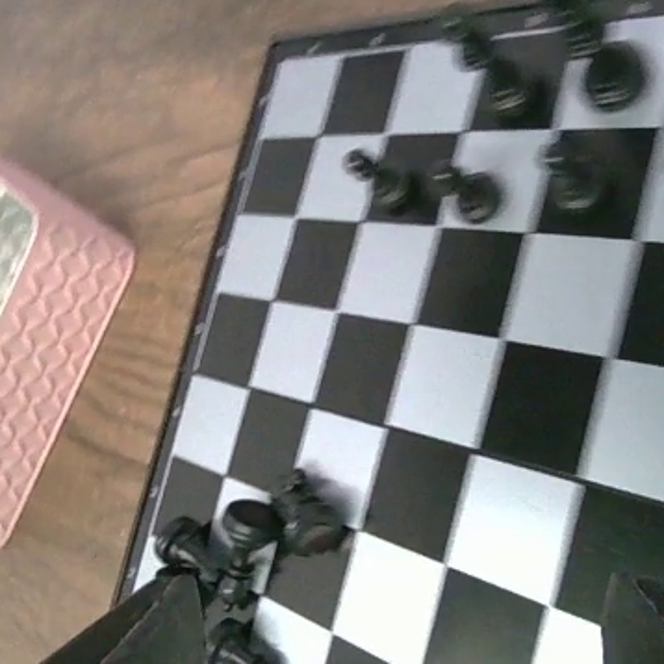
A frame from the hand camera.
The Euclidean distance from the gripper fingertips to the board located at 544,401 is 10.9 centimetres.
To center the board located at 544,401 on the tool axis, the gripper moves 3.8 centimetres right and 2.1 centimetres down.
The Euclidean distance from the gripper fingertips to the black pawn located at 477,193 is 14.4 centimetres.
